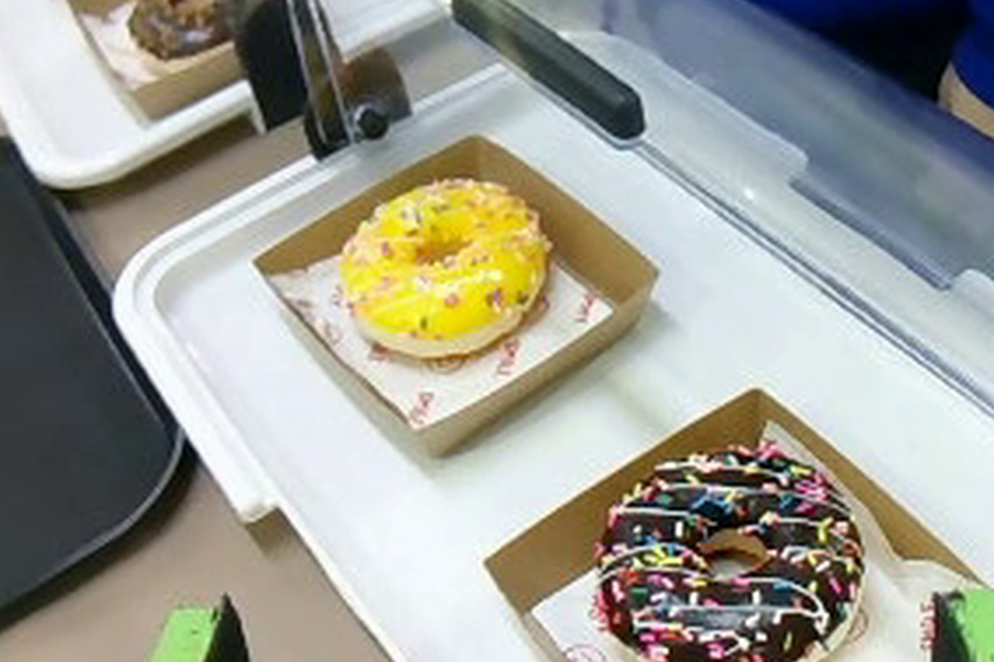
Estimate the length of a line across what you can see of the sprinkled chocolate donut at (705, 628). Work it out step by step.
Real size: about 9.1 cm
Opposite edges: (601, 578), (862, 557)
Apparent size = sqrt((862 - 601)^2 + (578 - 557)^2) = 262 px
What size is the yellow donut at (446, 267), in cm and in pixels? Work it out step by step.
Real size: about 9.1 cm
Opposite edges: (356, 314), (537, 223)
Apparent size = sqrt((537 - 356)^2 + (314 - 223)^2) = 203 px
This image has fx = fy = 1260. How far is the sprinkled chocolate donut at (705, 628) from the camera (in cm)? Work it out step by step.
Depth = focal length * real size / apparent size = 1260 * 9.1 / 262 = 43.8 cm
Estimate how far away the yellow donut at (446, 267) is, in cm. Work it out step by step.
Depth = focal length * real size / apparent size = 1260 * 9.1 / 203 = 56.5 cm
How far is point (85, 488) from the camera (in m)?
0.51
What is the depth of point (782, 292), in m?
0.57
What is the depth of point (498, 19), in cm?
38.7
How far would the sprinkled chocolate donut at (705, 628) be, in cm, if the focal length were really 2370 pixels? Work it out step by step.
Depth = focal length * real size / apparent size = 2370 * 9.1 / 262 = 82.3 cm
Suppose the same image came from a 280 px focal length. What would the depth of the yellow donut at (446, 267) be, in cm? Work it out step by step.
Depth = focal length * real size / apparent size = 280 * 9.1 / 203 = 12.6 cm
